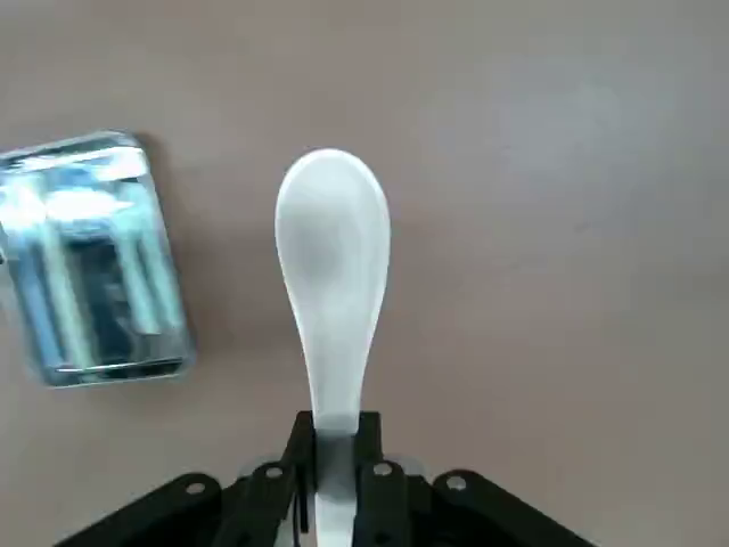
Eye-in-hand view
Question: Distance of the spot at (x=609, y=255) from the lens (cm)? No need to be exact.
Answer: approximately 42 centimetres

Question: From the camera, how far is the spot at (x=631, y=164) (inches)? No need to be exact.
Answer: approximately 16 inches

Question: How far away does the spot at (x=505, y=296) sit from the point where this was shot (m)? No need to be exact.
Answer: approximately 0.44 metres

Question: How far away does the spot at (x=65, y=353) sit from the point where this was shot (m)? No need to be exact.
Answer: approximately 0.52 metres

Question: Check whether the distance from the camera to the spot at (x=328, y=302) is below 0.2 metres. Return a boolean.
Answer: true

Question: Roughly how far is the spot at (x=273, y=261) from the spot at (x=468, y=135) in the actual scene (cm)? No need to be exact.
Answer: approximately 23 centimetres

